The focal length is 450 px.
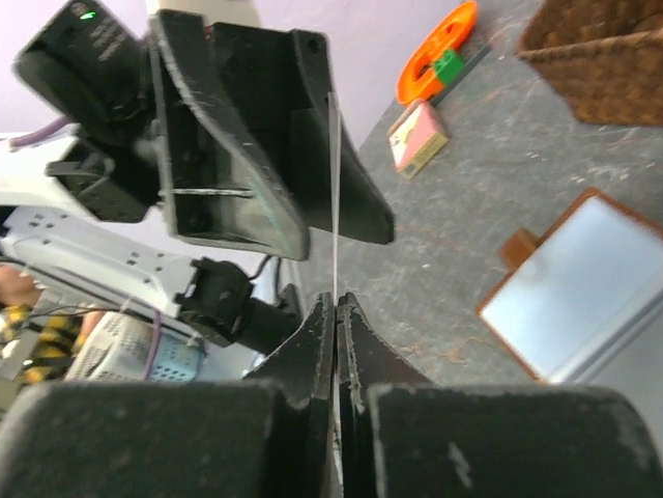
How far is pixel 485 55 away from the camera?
51.8 centimetres

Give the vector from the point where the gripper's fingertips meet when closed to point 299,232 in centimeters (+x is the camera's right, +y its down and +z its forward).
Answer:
(-1.3, -2.3, 1.6)

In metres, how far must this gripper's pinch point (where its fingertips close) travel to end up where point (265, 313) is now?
0.43

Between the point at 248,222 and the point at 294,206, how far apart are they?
1.11 inches

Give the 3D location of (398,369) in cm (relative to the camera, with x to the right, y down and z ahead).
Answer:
(1.2, 2.2, 8.3)

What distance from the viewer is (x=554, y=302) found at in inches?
9.68

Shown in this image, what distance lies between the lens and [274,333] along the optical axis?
1.843ft

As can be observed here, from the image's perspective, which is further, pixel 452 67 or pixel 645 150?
pixel 452 67

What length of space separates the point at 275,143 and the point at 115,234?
13.73 inches

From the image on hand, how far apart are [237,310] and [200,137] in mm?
353

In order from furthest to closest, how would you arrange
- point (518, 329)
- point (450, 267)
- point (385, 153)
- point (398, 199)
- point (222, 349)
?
point (222, 349), point (385, 153), point (398, 199), point (450, 267), point (518, 329)

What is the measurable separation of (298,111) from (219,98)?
50 millimetres

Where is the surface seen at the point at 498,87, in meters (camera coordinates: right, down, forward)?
(0.174, -0.167, 0.460)

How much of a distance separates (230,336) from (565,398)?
524 mm

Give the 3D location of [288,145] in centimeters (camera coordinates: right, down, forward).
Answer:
(-2.2, -5.4, 23.6)

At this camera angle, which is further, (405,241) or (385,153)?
(385,153)

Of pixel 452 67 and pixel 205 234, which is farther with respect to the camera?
pixel 452 67

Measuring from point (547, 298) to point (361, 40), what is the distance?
0.62 meters

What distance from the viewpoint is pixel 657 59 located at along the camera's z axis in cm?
22.1

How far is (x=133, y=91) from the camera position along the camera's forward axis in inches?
10.23

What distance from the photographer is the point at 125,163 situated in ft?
1.00

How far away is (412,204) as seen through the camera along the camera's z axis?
493 millimetres

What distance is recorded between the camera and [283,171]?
235 mm

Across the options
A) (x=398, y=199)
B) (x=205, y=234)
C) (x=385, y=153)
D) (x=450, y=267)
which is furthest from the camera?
(x=385, y=153)

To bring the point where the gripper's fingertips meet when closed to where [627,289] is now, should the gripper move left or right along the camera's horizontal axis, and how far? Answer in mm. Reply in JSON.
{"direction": "right", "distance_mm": 150}

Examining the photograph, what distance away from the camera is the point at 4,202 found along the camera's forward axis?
0.40 metres

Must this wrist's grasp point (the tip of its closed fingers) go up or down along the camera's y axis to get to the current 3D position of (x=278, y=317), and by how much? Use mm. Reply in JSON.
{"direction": "down", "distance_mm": 70}
